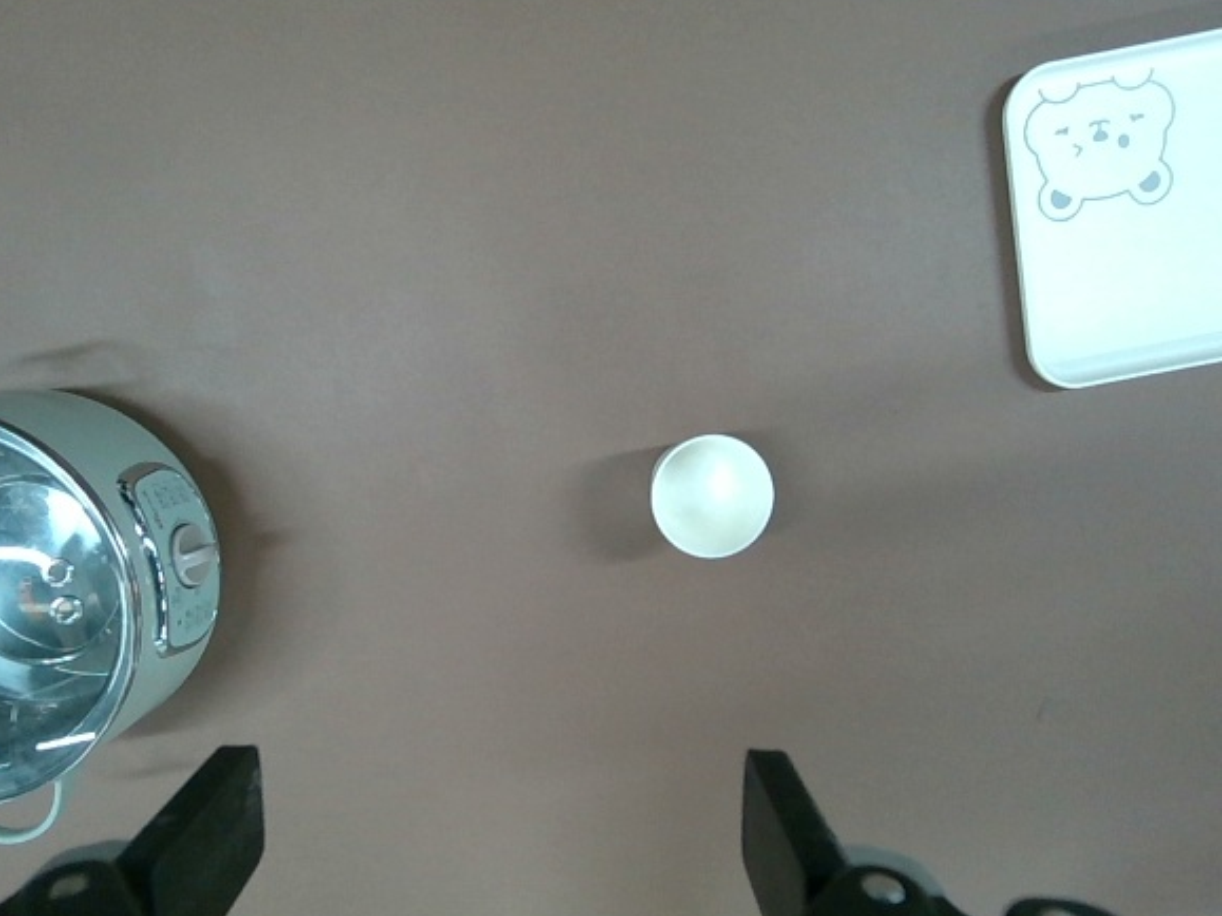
- To slide the tray @ (1111, 131) to the nearest side edge of the photo, which way should it move, right or left?
= right
- If this photo were printed as a transparency, would the tray @ (1111, 131) appear on the left or right when viewed face-down?
= left
